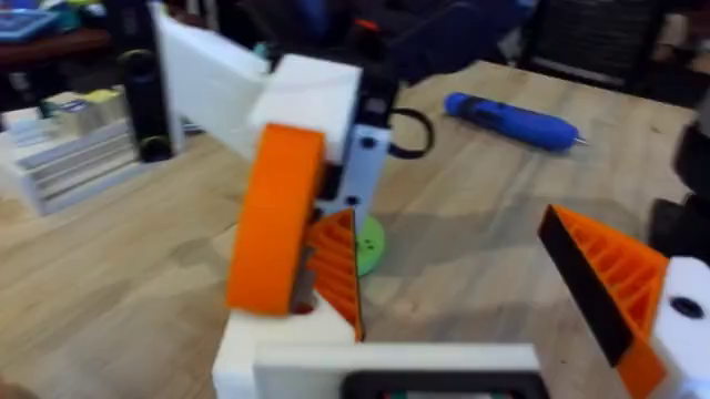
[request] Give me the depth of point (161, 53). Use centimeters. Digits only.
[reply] 23.9
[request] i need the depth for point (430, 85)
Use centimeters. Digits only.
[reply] 77.7
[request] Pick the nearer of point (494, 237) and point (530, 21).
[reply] point (494, 237)
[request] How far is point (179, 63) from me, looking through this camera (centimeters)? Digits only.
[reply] 23.6
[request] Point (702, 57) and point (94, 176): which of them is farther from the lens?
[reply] point (702, 57)
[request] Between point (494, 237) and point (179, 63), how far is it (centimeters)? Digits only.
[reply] 34.6
